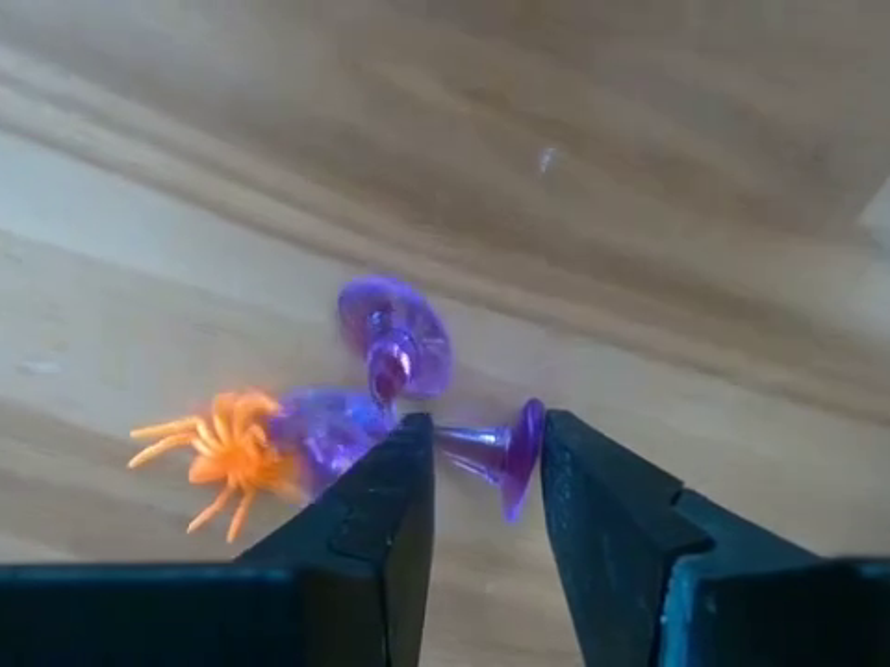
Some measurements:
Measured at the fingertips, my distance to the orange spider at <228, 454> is 5 centimeters.
